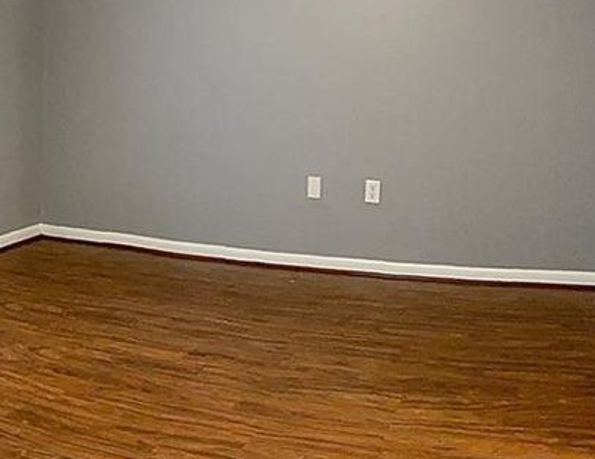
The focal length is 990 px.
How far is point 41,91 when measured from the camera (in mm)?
5550

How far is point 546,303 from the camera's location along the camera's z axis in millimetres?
4631

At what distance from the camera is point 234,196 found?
526 centimetres

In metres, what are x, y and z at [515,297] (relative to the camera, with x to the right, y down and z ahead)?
(0.99, 0.30, 4.74)

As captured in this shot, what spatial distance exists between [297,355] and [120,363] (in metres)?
0.65

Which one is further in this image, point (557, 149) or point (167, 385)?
point (557, 149)

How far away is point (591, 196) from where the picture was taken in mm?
4925

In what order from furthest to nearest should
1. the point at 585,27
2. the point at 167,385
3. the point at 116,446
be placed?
1. the point at 585,27
2. the point at 167,385
3. the point at 116,446

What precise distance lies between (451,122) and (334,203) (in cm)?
72

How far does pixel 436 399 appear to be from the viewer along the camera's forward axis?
130 inches

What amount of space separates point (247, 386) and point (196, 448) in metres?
0.55

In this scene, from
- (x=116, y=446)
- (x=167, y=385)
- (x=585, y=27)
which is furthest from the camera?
(x=585, y=27)

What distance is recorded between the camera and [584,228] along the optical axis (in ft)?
16.3

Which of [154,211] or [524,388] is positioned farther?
[154,211]

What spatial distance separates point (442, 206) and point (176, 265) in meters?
1.39

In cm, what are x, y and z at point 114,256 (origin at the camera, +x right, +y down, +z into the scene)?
(-99, 15, 529)

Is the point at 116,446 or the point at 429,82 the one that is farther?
the point at 429,82

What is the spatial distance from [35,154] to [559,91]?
2857 millimetres

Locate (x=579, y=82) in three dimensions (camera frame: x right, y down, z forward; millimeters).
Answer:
(1343, -711, 4846)

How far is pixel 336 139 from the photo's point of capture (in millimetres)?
5074

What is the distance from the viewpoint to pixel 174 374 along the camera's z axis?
3427mm

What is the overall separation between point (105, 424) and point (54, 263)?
2.25 metres

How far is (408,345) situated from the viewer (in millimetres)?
3895
